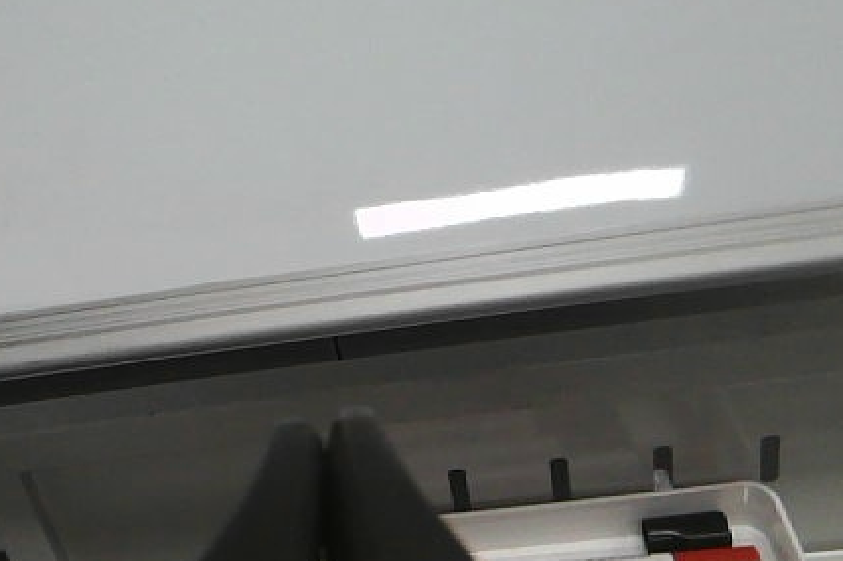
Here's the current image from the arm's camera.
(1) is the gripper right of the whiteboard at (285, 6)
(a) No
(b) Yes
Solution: b
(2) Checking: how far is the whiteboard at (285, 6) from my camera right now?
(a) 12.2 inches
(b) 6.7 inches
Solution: a
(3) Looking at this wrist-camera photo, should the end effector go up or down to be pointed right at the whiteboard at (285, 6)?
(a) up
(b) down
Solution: a
